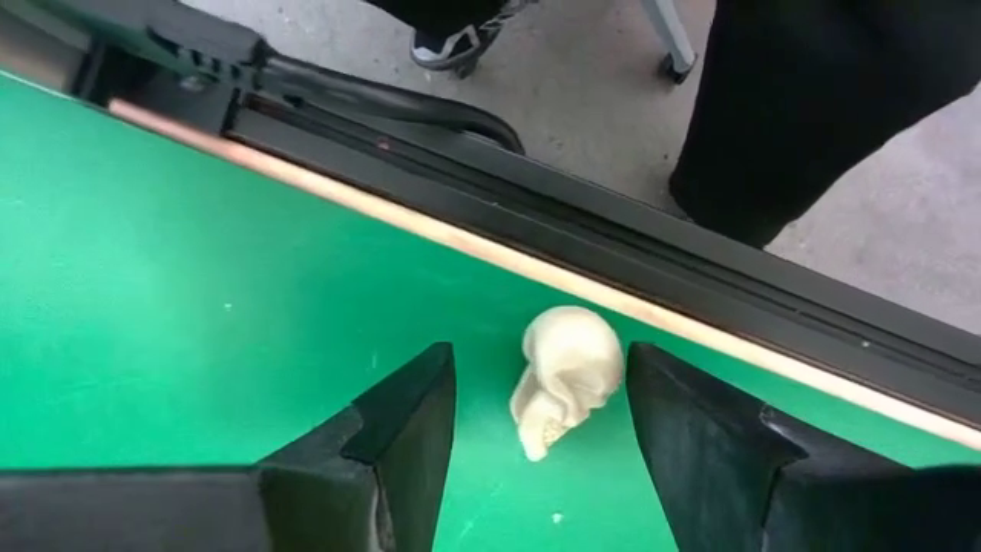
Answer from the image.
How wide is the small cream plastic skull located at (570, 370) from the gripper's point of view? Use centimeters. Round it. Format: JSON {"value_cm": 3}
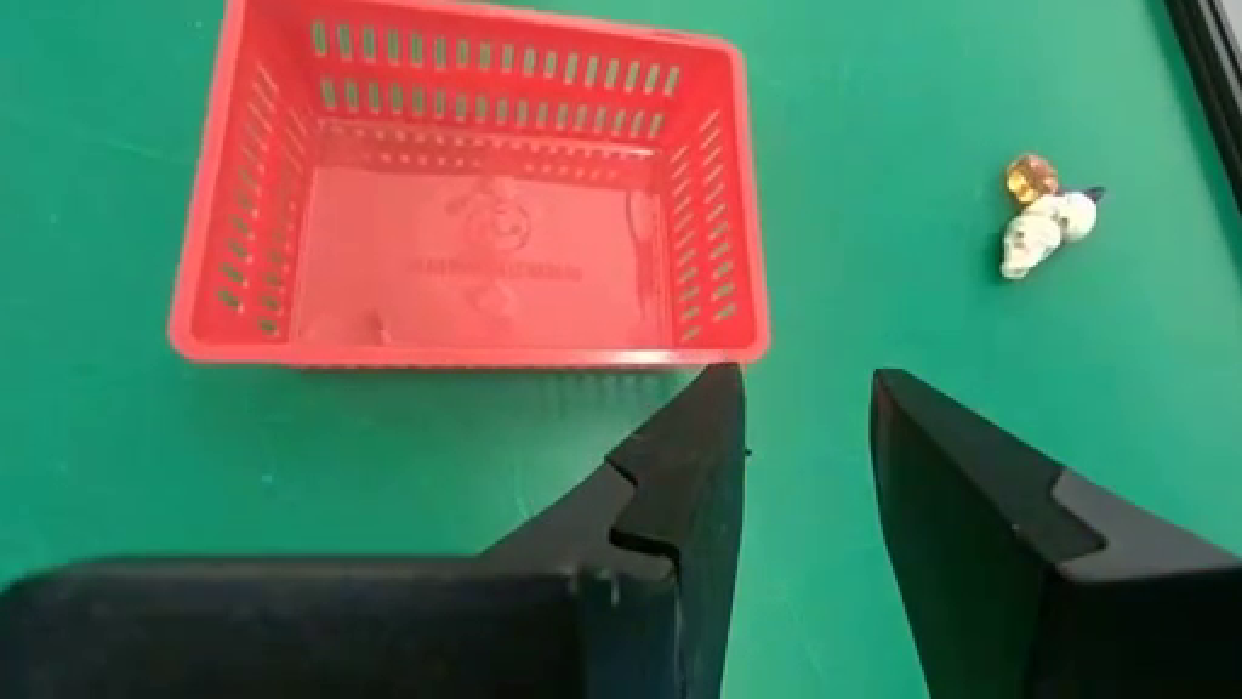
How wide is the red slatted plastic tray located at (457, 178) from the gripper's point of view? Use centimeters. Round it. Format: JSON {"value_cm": 15}
